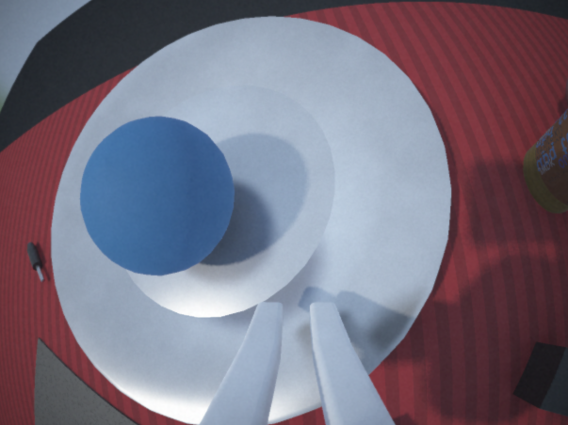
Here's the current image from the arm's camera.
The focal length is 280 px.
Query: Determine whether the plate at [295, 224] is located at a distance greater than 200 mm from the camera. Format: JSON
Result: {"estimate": false}
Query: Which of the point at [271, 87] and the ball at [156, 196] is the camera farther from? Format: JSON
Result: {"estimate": "point at [271, 87]"}
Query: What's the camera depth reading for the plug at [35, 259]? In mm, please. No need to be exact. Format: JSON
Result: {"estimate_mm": 175}
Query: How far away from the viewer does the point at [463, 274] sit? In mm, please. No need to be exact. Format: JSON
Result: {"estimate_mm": 118}
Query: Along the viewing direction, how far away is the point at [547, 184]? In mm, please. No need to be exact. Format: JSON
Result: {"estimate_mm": 102}
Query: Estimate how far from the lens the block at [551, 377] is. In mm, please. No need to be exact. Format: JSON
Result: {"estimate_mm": 70}
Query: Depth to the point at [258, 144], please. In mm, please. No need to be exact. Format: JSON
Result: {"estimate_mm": 158}
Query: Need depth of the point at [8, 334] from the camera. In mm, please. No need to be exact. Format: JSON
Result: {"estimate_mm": 176}
